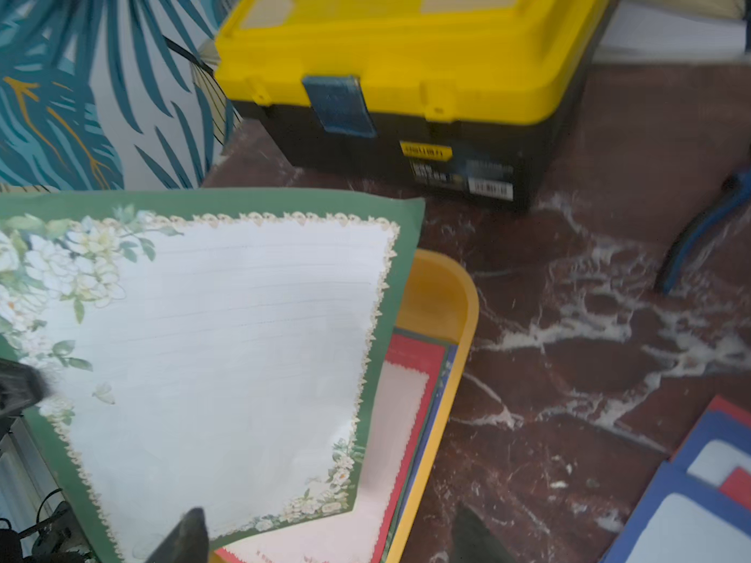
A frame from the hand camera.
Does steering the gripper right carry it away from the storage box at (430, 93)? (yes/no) No.
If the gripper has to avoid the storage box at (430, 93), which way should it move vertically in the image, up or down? Down.
